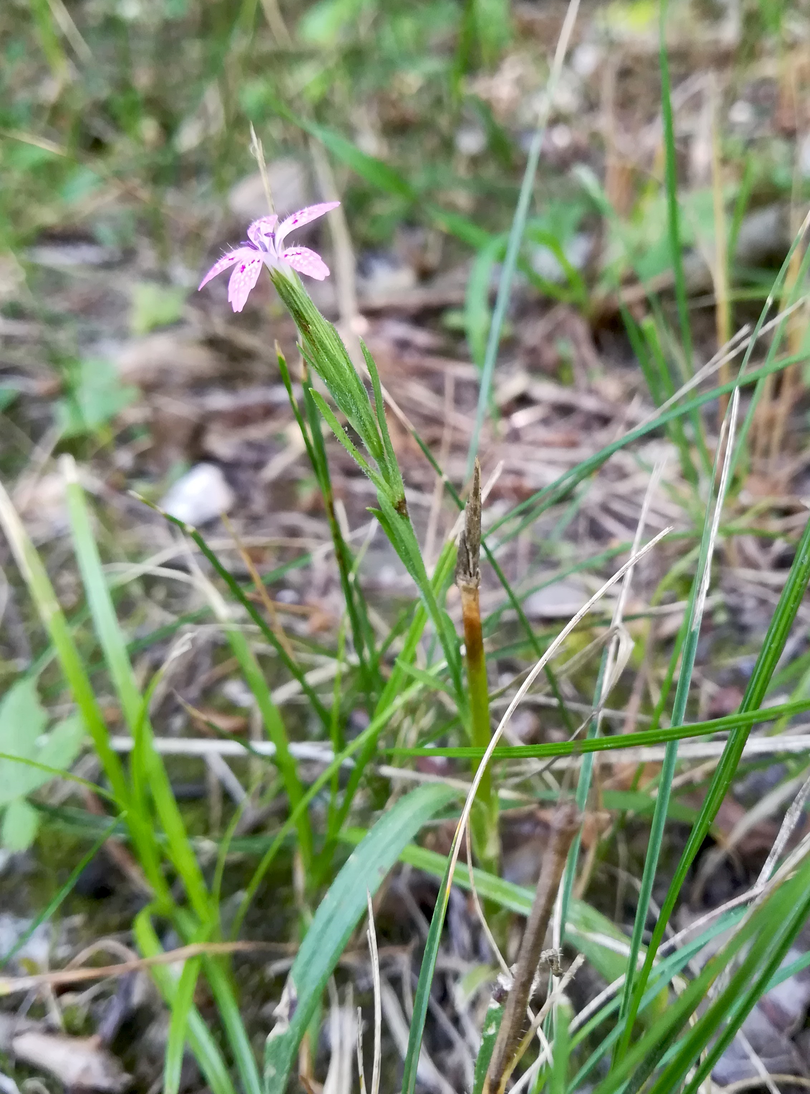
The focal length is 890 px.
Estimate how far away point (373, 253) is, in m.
0.222
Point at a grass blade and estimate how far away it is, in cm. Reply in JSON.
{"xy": [681, 707], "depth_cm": 7.6}
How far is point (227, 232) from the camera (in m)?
0.228
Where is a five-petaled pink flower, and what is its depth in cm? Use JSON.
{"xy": [269, 254], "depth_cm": 6.5}
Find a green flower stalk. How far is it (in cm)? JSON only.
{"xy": [479, 675], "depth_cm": 7.9}
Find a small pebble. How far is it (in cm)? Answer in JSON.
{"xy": [199, 495], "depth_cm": 16.5}
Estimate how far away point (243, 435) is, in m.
0.179
